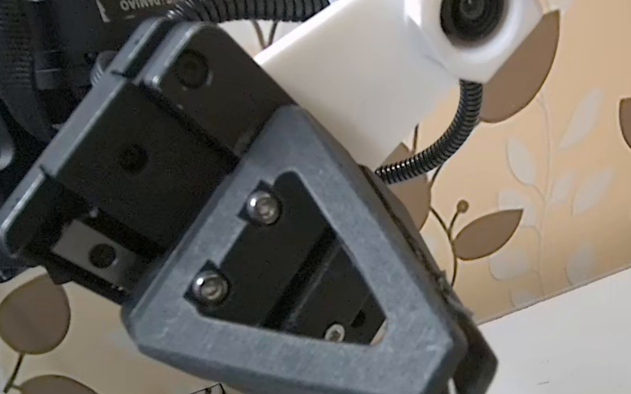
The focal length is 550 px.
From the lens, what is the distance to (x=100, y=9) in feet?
0.658

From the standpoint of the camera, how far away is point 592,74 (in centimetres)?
69.5

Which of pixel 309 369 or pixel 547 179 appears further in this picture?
pixel 547 179

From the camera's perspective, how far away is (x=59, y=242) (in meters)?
0.145

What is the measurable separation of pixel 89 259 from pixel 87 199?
0.054ft

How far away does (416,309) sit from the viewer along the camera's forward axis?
3.86 inches

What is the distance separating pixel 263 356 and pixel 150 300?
0.037 m

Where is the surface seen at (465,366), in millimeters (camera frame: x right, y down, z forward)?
(27, 29, 93)

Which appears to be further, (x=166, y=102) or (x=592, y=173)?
(x=592, y=173)

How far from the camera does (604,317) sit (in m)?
0.614

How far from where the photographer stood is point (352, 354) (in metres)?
0.102

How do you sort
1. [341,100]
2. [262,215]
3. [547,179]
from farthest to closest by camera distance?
1. [547,179]
2. [341,100]
3. [262,215]

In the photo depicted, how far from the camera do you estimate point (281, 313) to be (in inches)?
5.69

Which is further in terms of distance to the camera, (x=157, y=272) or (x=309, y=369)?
(x=157, y=272)

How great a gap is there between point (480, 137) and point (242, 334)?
633 millimetres

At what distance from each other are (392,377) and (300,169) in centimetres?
5.5

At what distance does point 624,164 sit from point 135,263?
2.505 ft

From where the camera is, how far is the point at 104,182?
0.141m

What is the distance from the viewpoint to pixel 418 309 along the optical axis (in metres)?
0.098

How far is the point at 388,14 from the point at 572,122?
0.640 metres

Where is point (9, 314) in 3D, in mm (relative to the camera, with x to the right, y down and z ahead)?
(-332, 133, 699)

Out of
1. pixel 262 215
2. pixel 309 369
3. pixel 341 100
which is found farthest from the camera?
pixel 341 100

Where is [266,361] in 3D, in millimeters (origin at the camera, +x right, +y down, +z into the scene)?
(-9, 32, 114)
